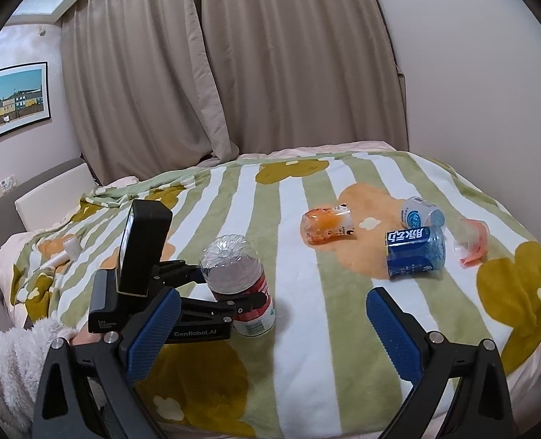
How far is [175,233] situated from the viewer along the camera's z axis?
21.51 inches

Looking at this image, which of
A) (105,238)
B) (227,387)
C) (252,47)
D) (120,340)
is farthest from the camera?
(252,47)

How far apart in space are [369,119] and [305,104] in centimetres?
36.1

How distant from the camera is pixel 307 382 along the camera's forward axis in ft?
0.564

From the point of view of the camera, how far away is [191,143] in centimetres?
110.8

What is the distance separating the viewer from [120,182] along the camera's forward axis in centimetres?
114.4

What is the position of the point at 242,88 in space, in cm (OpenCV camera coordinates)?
(-15.1, -70.4, 104.7)

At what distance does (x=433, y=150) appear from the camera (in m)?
0.772

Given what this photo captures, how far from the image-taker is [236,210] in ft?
1.894

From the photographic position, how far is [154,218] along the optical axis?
0.449ft

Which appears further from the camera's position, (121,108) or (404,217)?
(121,108)

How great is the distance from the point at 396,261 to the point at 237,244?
207mm

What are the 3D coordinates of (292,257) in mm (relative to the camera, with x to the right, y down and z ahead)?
(35, 62, 355)

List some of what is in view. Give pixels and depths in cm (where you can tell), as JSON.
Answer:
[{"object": "striped blanket", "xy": [307, 341], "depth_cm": 21.4}, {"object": "clear cup", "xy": [237, 283]}, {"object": "blue cup", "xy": [414, 250], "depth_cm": 24.6}, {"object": "fuzzy white sleeve", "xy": [7, 370]}, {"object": "white-and-blue cup", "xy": [420, 214], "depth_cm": 29.6}, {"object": "pink cup", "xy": [470, 247]}]

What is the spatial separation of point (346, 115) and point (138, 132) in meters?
1.230

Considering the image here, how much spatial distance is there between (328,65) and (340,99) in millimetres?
207

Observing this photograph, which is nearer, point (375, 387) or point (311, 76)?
point (375, 387)

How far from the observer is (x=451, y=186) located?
40.0 centimetres
